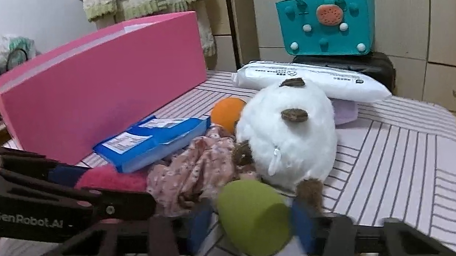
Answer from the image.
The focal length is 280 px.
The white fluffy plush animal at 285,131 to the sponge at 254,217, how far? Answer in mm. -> I get 58 mm.
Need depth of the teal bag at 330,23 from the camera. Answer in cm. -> Around 77.1 cm.
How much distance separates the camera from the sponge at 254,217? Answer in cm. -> It's roughly 14.3 cm from the lens.
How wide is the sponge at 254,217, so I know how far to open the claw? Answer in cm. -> About 3.7 cm.
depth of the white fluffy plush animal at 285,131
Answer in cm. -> The white fluffy plush animal at 285,131 sits about 17.1 cm away.
